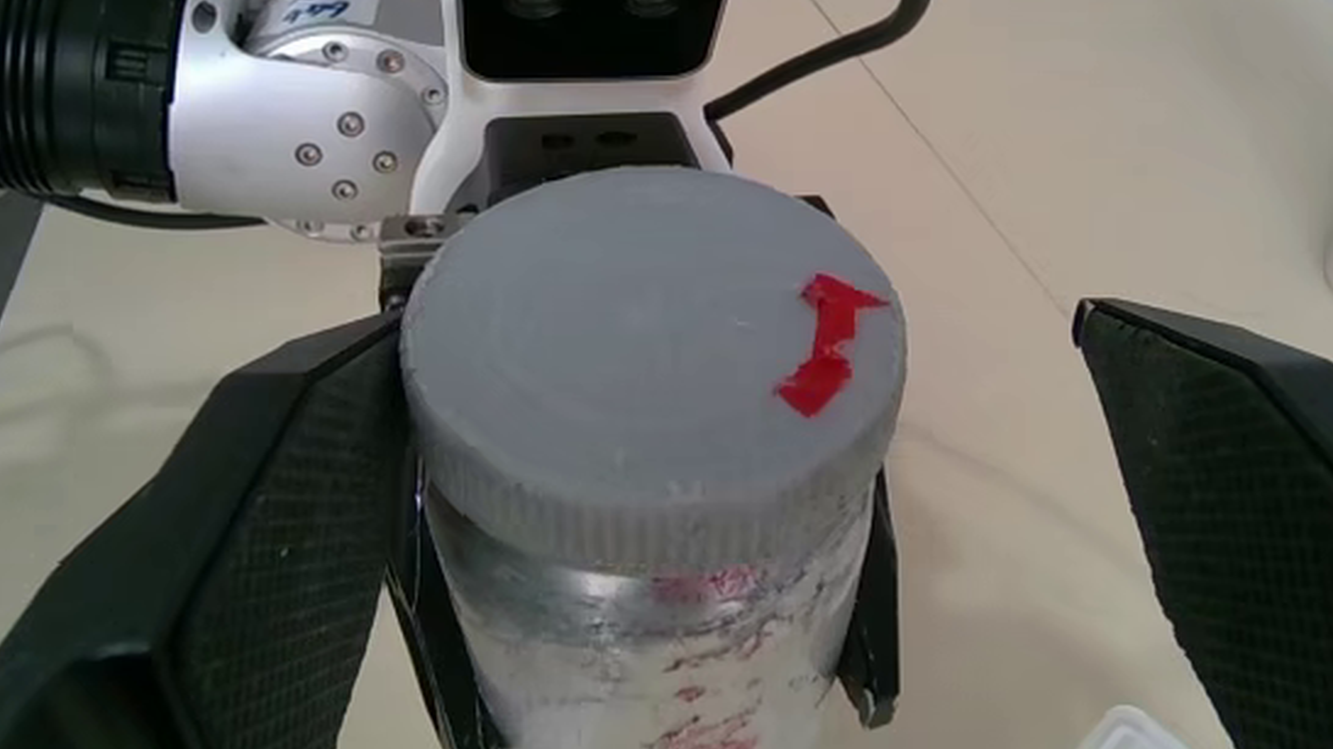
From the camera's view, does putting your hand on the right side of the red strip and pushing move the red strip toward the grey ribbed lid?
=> yes
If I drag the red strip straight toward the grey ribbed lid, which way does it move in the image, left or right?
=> left
